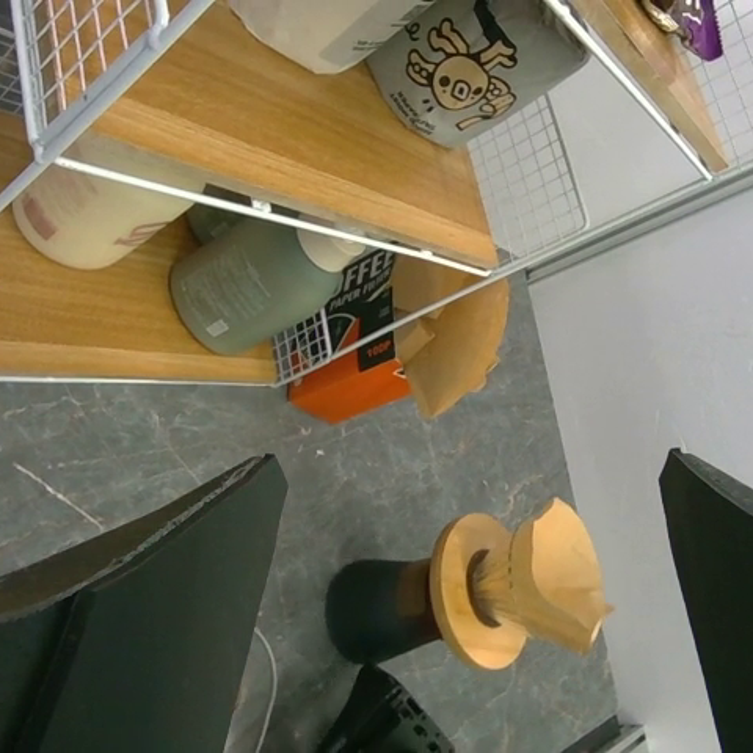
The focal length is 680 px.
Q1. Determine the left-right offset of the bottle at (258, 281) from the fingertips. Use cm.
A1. 15.4 left

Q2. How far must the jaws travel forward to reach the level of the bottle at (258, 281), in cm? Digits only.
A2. 28.1

